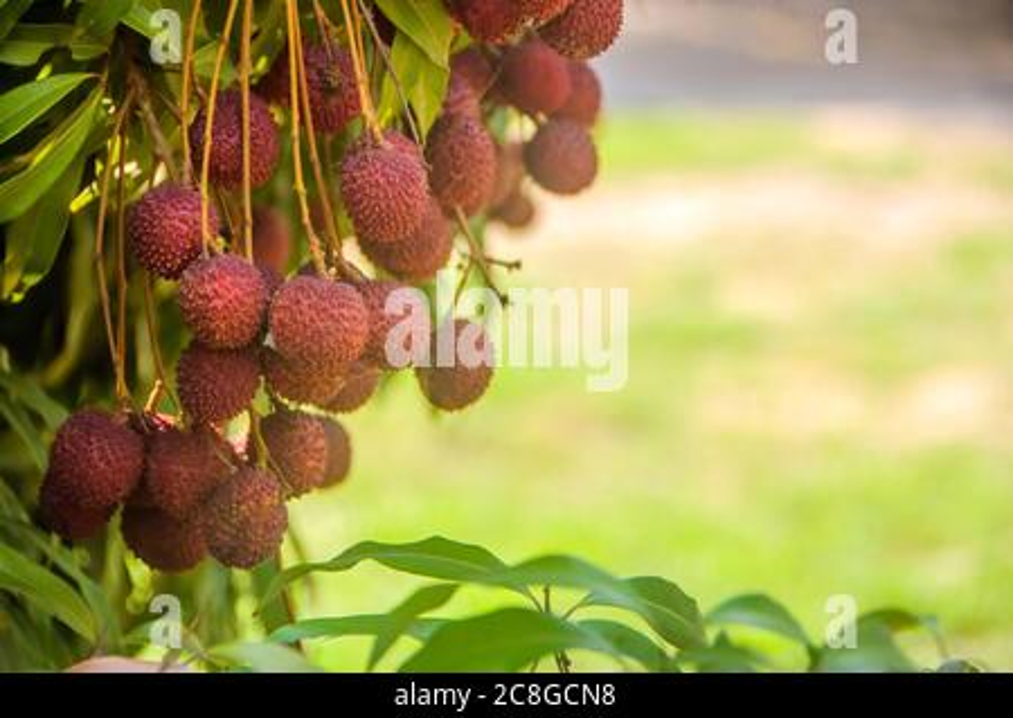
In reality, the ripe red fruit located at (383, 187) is 3.0 centimetres wide.
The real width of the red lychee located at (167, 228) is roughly 3.2 centimetres.
